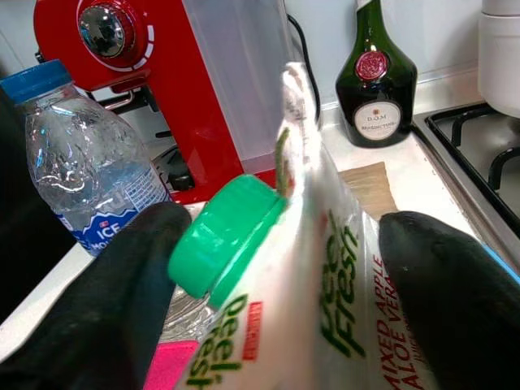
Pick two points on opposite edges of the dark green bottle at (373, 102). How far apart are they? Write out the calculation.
Actual size ≈ 14.1 cm
Endpoints: (368, 147), (383, 21)
Size in pixels = √((383 - 368)² + (147 - 21)²) = 127 px
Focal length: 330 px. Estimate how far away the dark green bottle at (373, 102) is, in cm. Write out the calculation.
Distance = focal length · actual size / size in pixels = 330 · 14.1 / 127 = 36.6 cm
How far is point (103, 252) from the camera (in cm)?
7.0
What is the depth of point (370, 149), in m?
0.40
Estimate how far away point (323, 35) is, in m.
0.43
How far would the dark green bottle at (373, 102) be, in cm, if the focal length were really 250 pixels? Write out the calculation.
Distance = focal length · actual size / size in pixels = 250 · 14.1 / 127 = 27.8 cm
